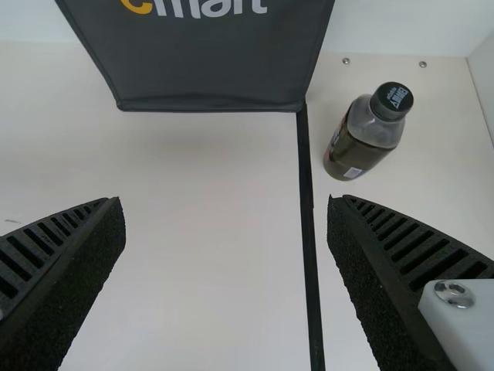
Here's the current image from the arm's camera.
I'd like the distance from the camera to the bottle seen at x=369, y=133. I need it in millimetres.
Approximately 335 millimetres.

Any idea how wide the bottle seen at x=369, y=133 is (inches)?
About 2.7 inches, judging by the image.

